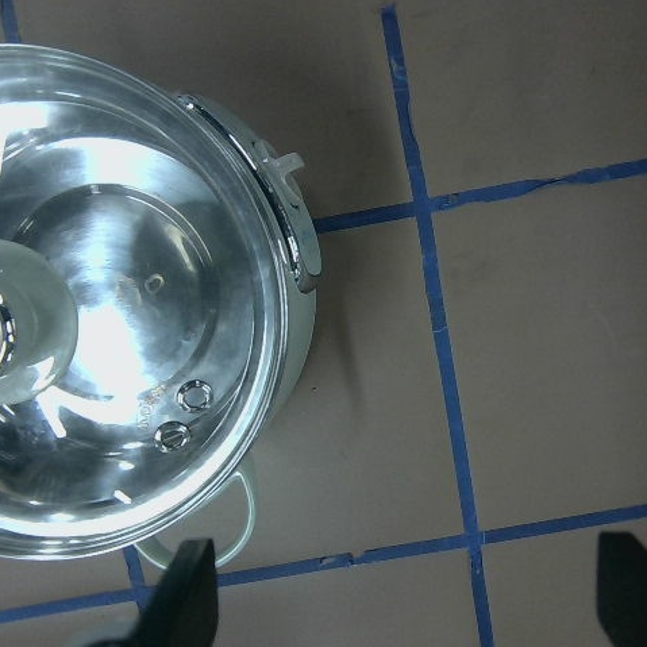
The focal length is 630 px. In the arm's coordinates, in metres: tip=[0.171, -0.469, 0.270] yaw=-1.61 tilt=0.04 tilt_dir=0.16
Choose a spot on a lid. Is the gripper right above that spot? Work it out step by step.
Lid: pixel (57, 154)
Spot straight below the gripper: (377, 377)
Error right in the picture ≈ -0.171 m
Error up in the picture ≈ 0.138 m
Picture right, in the arm's axes = (cos(yaw), sin(yaw)) = (cos(-1.61), sin(-1.61)) = (-0.039, -0.999)
Picture up, in the arm's axes = (-sin(yaw), cos(yaw)) = (0.999, -0.039)
Move = error right · picture right + error up · picture up = -0.171 · (-0.039, -0.999) + 0.138 · (0.999, -0.039) = (0.145, 0.165) m
Target = tip + move = (0.171, -0.469) + (0.145, 0.165) = (0.316, -0.304) m
Length of the move = √(0.145² + 0.165²) = 0.220 m
Lined up (within 0.02 m)? 0.220 ≥ 0.02, so no
